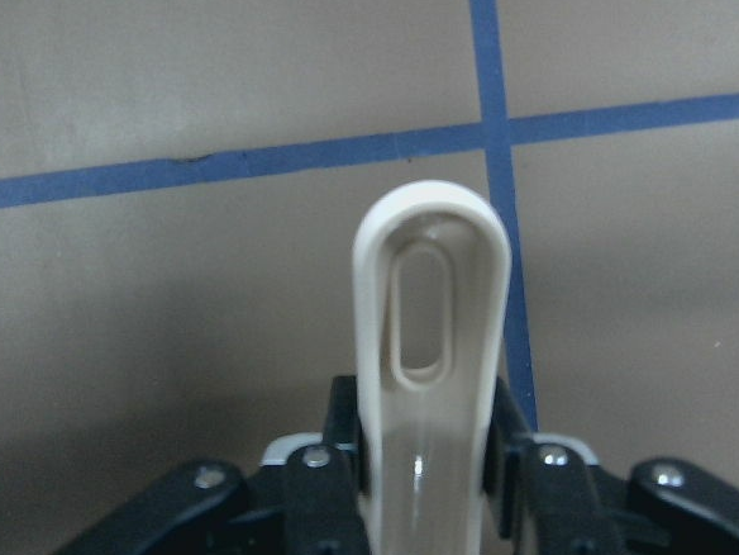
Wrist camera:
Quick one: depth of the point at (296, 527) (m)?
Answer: About 0.087 m.
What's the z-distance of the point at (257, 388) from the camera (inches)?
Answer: Its depth is about 8.3 in.
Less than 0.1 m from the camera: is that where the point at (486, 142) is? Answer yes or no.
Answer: no
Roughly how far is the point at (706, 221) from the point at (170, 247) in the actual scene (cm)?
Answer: I'd say 19.7 cm.
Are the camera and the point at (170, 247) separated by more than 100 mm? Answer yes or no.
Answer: yes
